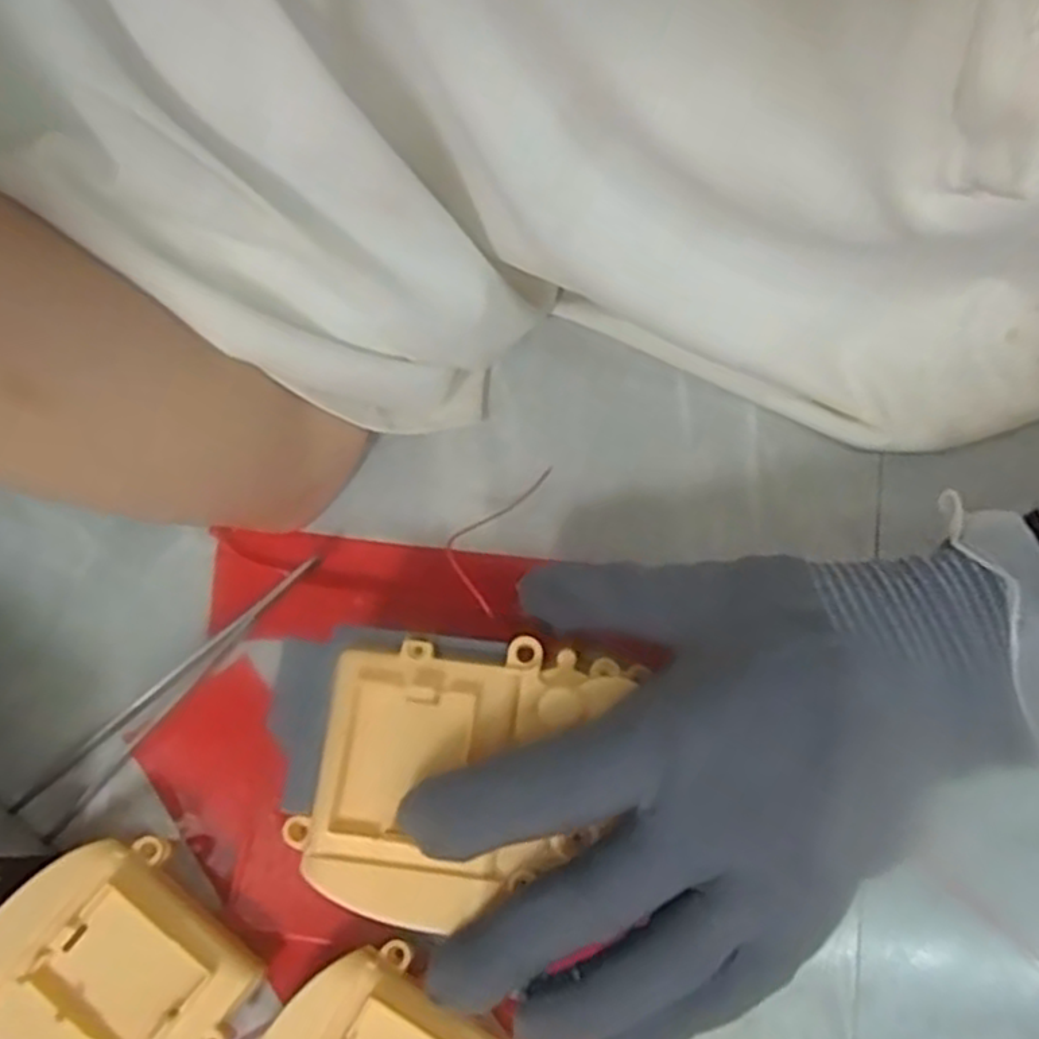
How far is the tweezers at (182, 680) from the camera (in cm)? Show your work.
Edge pixels: (35, 833), (315, 553)
True span across the line of sight ~ 12.8 cm
Span in the image = sqrt((315 - 35)**2 + (833 - 553)**2) = 396 px
Focal length ~ 910 px
Depth = focal length * true span / span in the image = 910 * 12.8 / 396 = 29.4 cm
